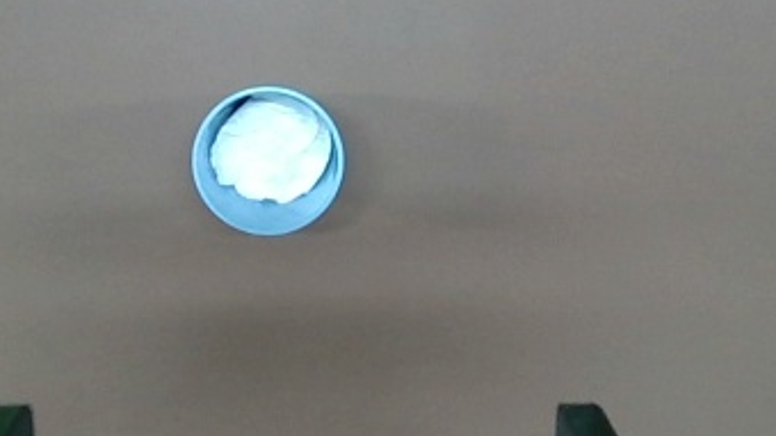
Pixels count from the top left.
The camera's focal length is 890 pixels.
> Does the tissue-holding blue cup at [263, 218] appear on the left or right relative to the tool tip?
left
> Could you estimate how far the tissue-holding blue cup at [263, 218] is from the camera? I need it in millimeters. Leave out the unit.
540
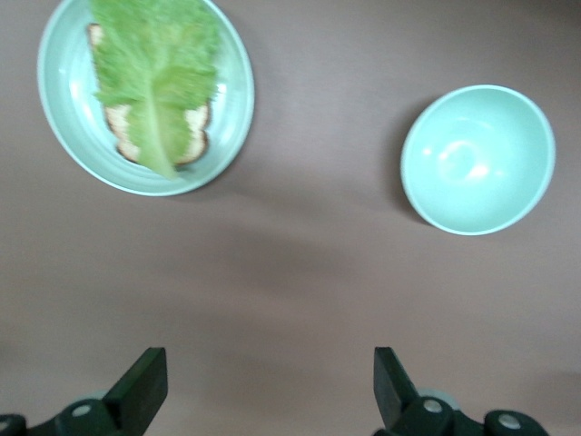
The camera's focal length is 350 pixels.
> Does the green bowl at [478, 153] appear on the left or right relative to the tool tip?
right
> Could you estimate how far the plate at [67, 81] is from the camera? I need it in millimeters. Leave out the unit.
338
